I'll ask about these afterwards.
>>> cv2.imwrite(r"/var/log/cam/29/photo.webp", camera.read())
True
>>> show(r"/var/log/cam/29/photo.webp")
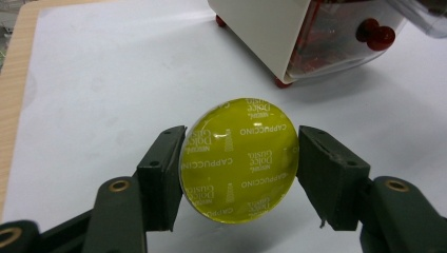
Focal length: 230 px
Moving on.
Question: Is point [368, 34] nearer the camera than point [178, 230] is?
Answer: no

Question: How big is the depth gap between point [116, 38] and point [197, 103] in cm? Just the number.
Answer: 5.6

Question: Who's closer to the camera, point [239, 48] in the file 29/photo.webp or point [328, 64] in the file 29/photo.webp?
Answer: point [328, 64] in the file 29/photo.webp

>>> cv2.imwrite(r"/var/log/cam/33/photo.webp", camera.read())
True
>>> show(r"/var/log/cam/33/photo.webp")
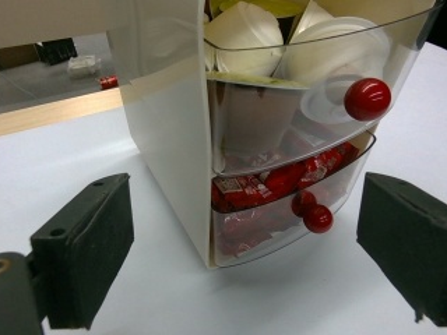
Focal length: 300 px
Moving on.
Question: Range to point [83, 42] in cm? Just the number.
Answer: 208.0

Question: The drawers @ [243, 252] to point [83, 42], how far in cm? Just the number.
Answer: 232.0

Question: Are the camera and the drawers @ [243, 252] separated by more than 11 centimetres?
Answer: yes

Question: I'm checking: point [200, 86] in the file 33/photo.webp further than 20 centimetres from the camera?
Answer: no

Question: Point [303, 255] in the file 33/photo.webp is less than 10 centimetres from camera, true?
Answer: no

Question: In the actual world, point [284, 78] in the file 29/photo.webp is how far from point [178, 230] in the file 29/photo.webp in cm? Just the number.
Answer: 13.5

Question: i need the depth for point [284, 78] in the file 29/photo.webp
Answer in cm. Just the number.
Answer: 18.5

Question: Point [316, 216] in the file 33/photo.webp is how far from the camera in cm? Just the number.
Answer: 17.7

